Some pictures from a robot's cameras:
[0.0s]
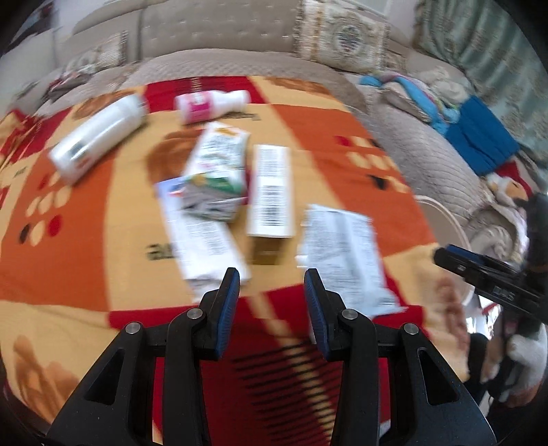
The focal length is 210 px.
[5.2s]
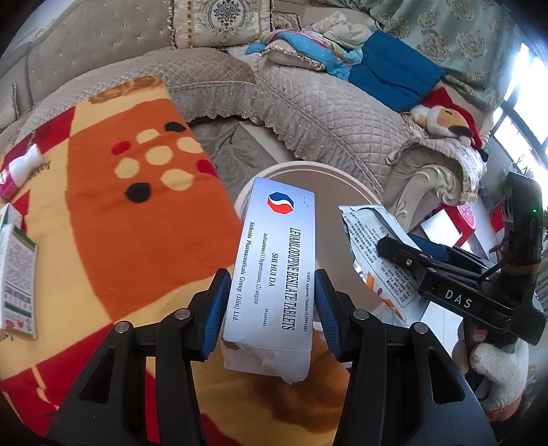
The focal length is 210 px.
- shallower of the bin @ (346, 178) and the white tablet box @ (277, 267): The white tablet box.
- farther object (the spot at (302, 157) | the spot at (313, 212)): The spot at (302, 157).
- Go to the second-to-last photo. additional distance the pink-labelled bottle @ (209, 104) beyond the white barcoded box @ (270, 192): 102 mm.
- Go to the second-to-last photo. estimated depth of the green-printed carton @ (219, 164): 169 mm.
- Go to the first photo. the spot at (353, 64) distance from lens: 1087 mm.
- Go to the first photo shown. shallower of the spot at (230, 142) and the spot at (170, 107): The spot at (230, 142).
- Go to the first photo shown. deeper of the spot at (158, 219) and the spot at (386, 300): The spot at (158, 219).
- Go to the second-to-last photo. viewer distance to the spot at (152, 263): 167 mm.
